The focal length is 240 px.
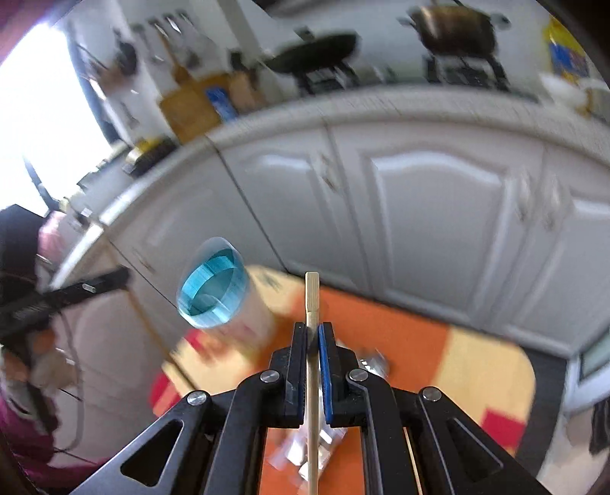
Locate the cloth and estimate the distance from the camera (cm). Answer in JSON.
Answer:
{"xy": [439, 350], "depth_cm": 26.8}

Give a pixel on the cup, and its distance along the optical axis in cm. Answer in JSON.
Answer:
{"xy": [214, 289], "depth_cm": 36.6}

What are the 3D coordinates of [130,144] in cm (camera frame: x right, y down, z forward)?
(-90.6, -64.6, 81.5)

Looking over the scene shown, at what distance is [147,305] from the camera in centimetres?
64.9

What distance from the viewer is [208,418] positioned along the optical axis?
60 millimetres

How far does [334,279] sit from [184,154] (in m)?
0.735

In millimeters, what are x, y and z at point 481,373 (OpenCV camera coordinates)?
(226, 134, 221)

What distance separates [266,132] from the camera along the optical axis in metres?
0.536

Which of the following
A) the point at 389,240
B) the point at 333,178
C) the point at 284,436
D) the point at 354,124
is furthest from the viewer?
the point at 389,240

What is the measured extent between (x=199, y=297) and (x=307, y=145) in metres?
0.416

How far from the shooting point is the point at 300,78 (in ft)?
2.029

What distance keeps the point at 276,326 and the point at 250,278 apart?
108 mm

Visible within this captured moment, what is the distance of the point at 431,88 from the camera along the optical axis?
10.74 inches

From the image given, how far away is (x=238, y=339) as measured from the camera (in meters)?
0.335

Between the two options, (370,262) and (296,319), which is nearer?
(296,319)

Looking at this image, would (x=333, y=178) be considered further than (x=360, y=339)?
Yes

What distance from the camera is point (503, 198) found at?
0.314m

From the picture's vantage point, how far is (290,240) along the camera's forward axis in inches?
35.90

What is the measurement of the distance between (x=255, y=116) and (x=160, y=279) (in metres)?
0.580
